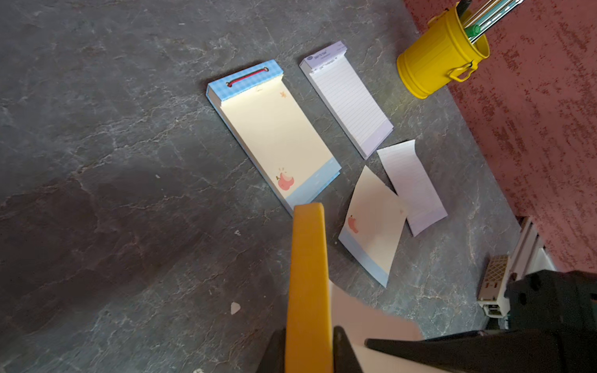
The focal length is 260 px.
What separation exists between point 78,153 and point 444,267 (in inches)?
17.43

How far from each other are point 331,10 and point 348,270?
38.4cm

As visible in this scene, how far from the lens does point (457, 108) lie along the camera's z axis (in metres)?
0.574

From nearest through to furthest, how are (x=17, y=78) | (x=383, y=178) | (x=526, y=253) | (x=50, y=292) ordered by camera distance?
(x=50, y=292) < (x=17, y=78) < (x=383, y=178) < (x=526, y=253)

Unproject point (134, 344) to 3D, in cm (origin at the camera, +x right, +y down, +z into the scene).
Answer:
(-11.2, 10.2, 18.5)

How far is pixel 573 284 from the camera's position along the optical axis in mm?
115

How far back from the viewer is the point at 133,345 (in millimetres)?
185

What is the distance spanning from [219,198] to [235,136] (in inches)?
2.46

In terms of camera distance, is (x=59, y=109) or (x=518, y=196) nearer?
(x=59, y=109)

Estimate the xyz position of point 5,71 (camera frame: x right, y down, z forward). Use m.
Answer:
(-0.207, -0.076, 0.198)

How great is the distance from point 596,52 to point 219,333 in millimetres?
714

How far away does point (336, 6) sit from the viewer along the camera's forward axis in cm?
44.7

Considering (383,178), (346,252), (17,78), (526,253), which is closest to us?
(17,78)

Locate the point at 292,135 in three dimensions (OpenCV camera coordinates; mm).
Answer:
(-7, -54, 302)

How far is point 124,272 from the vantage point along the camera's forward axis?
195 mm

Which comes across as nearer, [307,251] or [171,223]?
[307,251]

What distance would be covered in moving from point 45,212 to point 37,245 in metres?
0.021

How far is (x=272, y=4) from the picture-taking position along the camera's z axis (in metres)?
0.367

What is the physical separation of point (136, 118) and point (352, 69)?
30.1 centimetres

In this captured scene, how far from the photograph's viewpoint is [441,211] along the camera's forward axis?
0.411 meters

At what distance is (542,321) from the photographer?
119 mm

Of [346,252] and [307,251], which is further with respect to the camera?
[346,252]

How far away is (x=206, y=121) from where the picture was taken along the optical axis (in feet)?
0.868
